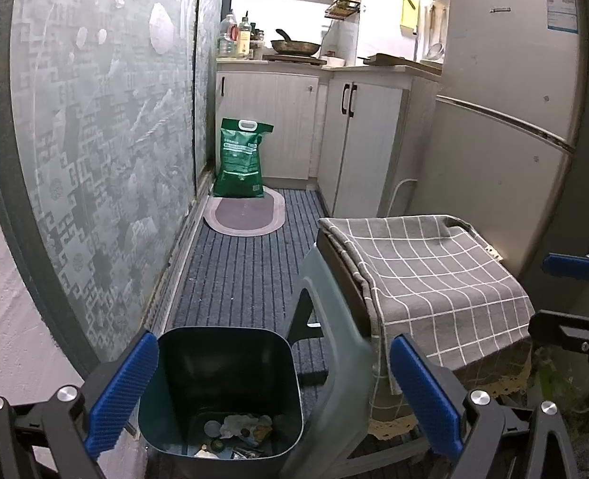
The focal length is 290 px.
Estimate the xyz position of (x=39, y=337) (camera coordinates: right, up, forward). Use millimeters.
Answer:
(-252, -96, 193)

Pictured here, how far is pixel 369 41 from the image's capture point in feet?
4.164

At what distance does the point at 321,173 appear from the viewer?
5.131ft

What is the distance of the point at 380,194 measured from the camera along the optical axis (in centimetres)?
80.4

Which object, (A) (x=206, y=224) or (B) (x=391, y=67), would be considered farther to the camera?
(A) (x=206, y=224)

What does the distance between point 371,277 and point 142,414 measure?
34.1 centimetres

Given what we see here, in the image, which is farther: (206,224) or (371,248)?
(206,224)

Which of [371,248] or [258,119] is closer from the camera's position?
[371,248]

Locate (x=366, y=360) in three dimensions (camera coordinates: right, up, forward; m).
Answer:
(0.073, -0.120, 0.267)

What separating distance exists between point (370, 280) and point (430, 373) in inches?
8.56

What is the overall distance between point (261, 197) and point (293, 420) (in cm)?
130.4

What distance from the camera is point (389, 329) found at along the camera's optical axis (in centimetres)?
25.9

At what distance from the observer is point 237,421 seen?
1.739 feet

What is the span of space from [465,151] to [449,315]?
393 millimetres

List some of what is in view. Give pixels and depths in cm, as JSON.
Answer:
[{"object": "grey checked cloth", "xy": [430, 279], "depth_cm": 35.3}, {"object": "frosted sliding door", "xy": [103, 127], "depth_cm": 37.8}, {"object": "green sack", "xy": [241, 158], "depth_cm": 145.4}, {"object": "oval mat", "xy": [245, 218], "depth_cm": 134.8}, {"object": "dark teal trash bin", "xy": [222, 388], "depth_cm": 52.2}, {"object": "striped floor mat", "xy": [245, 270], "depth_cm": 103.2}]

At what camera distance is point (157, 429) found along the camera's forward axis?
346 millimetres

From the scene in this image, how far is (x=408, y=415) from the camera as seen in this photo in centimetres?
27.1

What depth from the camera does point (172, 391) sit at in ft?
1.474
